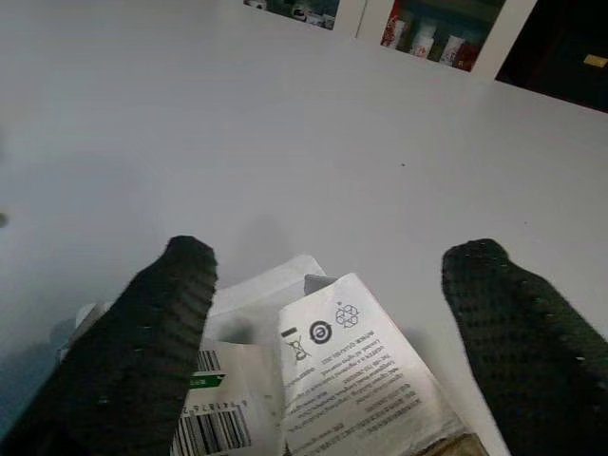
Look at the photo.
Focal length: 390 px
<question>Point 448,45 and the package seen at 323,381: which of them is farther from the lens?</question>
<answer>Point 448,45 is further.</answer>
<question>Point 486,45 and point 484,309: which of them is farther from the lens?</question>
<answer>Point 486,45 is further.</answer>
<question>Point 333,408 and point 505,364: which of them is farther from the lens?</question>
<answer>Point 333,408 is further.</answer>
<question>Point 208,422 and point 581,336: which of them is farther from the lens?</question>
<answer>Point 208,422 is further.</answer>
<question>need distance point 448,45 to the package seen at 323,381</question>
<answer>I'd say 0.949 m.</answer>
